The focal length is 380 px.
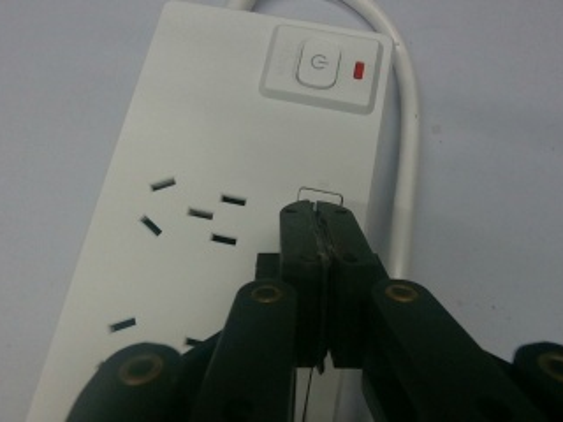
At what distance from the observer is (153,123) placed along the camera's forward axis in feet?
0.412

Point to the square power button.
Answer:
[315, 65]

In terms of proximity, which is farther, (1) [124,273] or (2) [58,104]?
(2) [58,104]

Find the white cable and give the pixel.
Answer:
(407, 148)

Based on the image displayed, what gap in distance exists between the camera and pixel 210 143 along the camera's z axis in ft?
0.406

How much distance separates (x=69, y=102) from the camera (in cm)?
15.6

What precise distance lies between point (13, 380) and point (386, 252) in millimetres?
137

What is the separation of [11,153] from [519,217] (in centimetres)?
19.9

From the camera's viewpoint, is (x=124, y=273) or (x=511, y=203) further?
(x=511, y=203)

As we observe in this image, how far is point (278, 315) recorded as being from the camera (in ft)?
0.215

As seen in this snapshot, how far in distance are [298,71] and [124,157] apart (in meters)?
0.064

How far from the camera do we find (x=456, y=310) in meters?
0.135

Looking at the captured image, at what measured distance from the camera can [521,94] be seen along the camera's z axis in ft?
0.504

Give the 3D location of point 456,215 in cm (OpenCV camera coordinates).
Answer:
(6.5, 0.2, 14.3)

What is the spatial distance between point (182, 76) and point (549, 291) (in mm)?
150

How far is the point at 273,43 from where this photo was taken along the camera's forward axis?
0.429 feet

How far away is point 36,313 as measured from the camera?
0.447ft

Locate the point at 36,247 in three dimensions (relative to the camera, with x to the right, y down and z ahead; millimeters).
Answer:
(-92, 14, 142)

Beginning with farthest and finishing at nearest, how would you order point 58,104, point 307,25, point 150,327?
point 58,104 → point 307,25 → point 150,327
